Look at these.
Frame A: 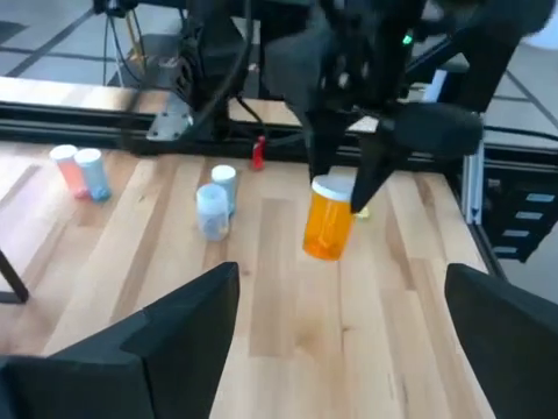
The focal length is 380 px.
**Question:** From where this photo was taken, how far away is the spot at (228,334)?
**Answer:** 9.7 centimetres

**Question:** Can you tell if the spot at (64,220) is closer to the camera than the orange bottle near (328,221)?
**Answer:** no

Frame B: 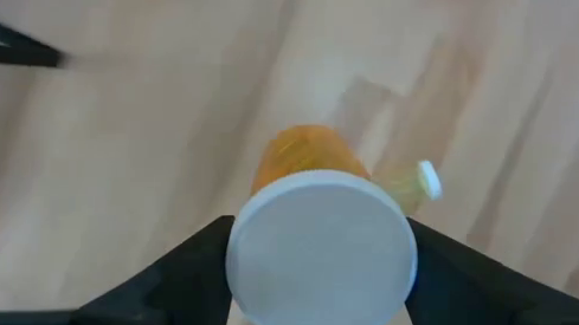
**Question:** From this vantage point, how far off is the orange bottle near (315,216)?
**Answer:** 8.4 centimetres

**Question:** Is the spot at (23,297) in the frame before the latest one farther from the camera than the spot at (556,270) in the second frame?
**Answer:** yes

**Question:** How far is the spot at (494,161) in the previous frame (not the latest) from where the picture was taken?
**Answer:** 56.7 centimetres

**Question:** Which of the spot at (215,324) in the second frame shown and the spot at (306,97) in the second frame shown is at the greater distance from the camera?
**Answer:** the spot at (306,97) in the second frame shown

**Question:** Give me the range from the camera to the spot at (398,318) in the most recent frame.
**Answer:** 29.3 centimetres

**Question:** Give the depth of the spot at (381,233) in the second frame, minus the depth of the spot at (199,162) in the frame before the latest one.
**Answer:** -45.8 centimetres

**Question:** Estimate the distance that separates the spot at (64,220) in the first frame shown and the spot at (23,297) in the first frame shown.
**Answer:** 10.7 centimetres

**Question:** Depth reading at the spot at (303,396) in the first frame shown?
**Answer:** 31.8 centimetres

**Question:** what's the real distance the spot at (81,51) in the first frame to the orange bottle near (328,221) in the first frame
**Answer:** 295.1 centimetres

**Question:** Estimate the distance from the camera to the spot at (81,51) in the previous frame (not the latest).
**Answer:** 268.1 centimetres

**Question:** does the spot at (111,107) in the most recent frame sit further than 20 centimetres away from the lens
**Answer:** yes

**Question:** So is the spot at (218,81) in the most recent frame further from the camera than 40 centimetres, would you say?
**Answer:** no

